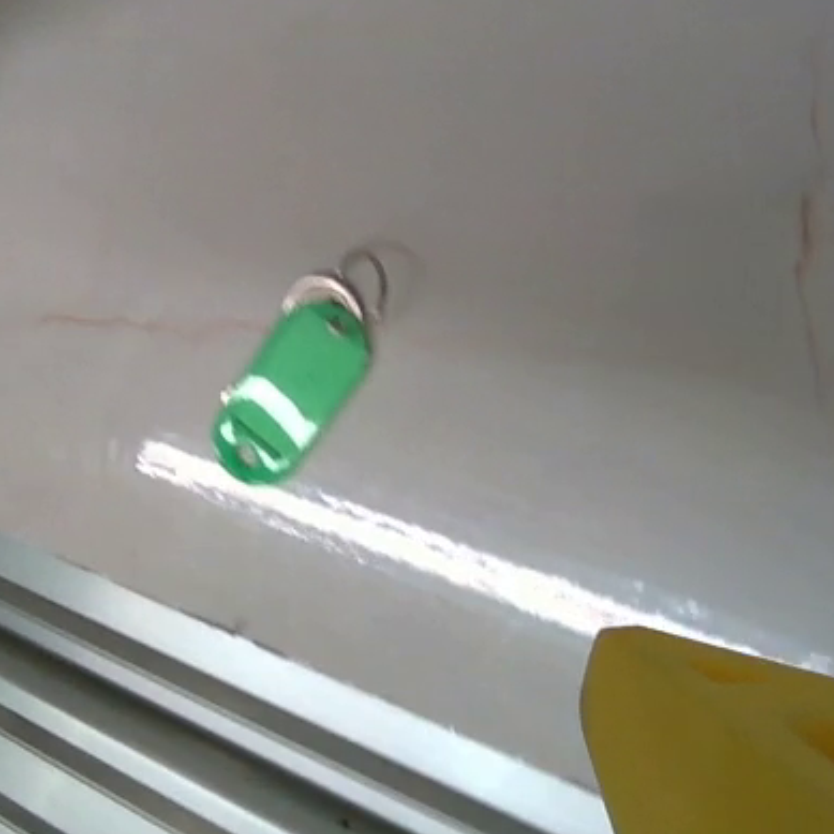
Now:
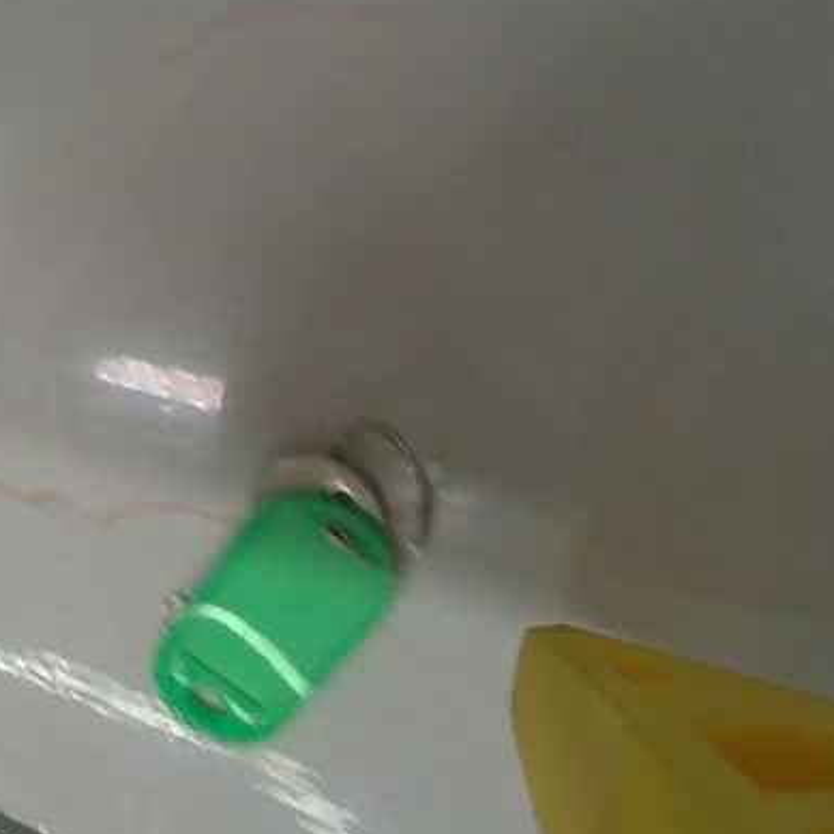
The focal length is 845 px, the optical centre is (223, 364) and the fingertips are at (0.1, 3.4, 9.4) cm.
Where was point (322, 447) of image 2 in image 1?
[325, 271]
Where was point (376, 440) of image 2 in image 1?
[360, 261]
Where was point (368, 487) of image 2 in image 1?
[352, 295]
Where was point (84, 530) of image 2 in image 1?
[178, 347]
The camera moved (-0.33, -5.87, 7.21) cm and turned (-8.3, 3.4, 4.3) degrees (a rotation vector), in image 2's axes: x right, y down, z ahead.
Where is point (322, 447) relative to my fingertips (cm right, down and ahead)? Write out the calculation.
Match in image 1: (325, 271)
Lens distortion: small
Without the rotation = (325, 271) rotated by (8.3, -3.4, -4.3) degrees = (264, 139)
Disparity in y = 139 - 447 = -308 px
Pixels from centre = 139 - 364 = -225 px
Depth = (focal length * move down - pixels from centre * move ahead) / disparity = (845 * (-5.87) - (-225) * 7.21) / (-308) = (-4960.15 - (-1622.25)) / (-308) = -3337.9 / (-308) = 10.8 cm
Right of the camera = (x - centre x) * depth / focal length = (322 - 223) * 10.8 / 845 = 1.3 cm
Down from the camera = (y - centre y) * depth / focal length = (447 - 364) * 10.8 / 845 = 1.1 cm
From the fingertips = (right, down, depth) - fingertips = (1.3, 1.1, 10.8) - (0.1, 3.4, 9.4) = (1.2, -2.3, 1.4) cm
Between the fingers? no
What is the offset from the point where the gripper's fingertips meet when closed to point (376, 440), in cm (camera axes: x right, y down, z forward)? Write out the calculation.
Match in image 1: (360, 261)
Lens distortion: small
Without the rotation = (360, 261) rotated by (8.3, -3.4, -4.3) degrees = (299, 127)
Disparity in y = 127 - 440 = -313 px
Pixels from centre = 127 - 364 = -237 px
Depth = (focal length * move down - pixels from centre * move ahead) / disparity = (845 * (-5.87) - (-237) * 7.21) / (-313) = (-4960.15 - (-1708.77)) / (-313) = -3251.38 / (-313) = 10.4 cm
Right of the camera = (x - centre x) * depth / focal length = (376 - 223) * 10.4 / 845 = 1.9 cm
Down from the camera = (y - centre y) * depth / focal length = (440 - 364) * 10.4 / 845 = 0.9 cm
From the fingertips = (right, down, depth) - fingertips = (1.9, 0.9, 10.4) - (0.1, 3.4, 9.4) = (1.8, -2.5, 1.0) cm
Between the fingers? no
